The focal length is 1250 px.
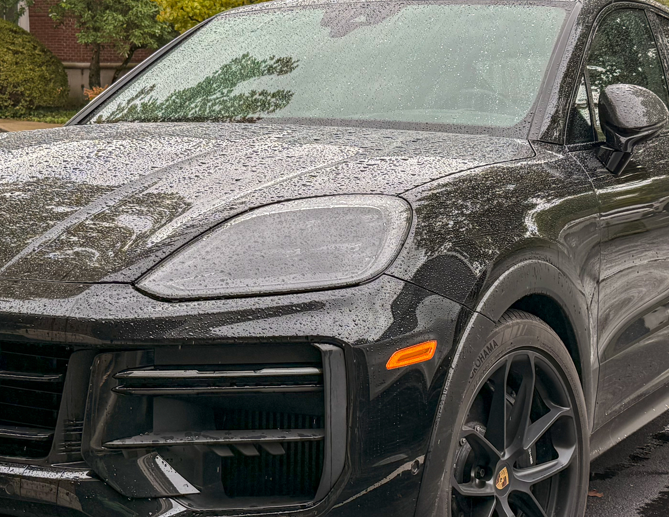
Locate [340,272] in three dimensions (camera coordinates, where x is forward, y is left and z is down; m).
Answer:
(2.73, -0.01, 0.03)

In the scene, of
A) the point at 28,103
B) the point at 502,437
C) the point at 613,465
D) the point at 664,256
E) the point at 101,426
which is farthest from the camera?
the point at 28,103

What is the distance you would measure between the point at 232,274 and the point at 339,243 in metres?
0.26

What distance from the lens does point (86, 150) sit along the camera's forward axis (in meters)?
3.55

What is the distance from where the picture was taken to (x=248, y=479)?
2.66 m

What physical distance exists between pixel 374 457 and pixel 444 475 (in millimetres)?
271

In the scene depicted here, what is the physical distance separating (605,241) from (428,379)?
3.81 ft

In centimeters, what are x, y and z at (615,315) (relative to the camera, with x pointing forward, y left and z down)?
(386, -85, 18)

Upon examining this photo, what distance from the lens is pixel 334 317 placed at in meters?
2.64

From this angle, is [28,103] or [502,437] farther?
[28,103]

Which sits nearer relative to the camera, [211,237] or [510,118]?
[211,237]

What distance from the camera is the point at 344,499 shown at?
2.66 meters

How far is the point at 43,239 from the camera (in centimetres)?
286

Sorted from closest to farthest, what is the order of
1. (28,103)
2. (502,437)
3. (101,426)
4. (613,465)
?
1. (101,426)
2. (502,437)
3. (613,465)
4. (28,103)

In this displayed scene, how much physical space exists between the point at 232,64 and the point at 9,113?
79.6 ft

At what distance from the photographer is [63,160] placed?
11.2 feet

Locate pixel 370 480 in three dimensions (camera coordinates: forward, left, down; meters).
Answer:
(2.68, -0.08, 0.48)

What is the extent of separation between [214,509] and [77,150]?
135 centimetres

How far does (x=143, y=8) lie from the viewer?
89.7 feet

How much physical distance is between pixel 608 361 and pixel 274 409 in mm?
1540

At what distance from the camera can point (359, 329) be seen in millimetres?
2653

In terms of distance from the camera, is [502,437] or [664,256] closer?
[502,437]

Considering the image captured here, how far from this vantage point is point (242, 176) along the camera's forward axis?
10.4ft
